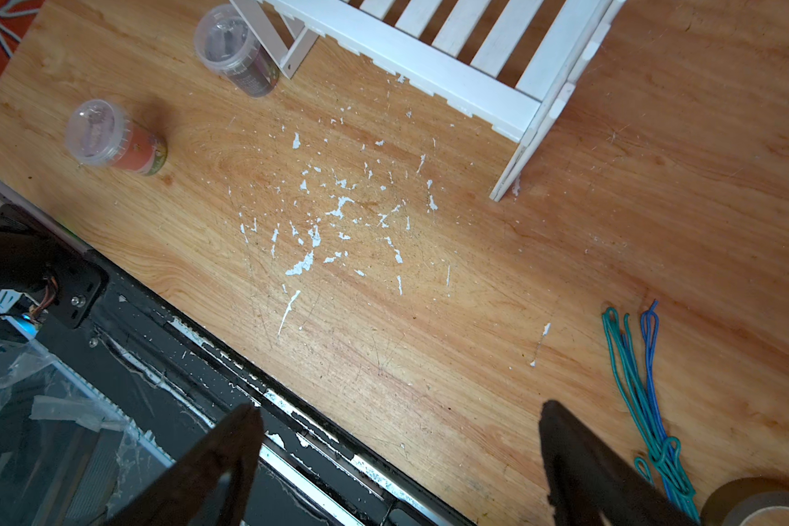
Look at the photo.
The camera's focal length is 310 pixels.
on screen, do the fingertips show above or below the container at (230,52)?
Below.

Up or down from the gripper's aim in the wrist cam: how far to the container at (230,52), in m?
Up by 0.111 m.

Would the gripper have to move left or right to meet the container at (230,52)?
Left.

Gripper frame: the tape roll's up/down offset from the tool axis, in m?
Down by 0.192 m.

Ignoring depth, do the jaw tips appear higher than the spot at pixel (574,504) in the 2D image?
Yes.

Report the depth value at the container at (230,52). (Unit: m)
0.329 m.

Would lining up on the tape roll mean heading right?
Yes.

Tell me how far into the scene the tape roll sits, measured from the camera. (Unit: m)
0.247 m.

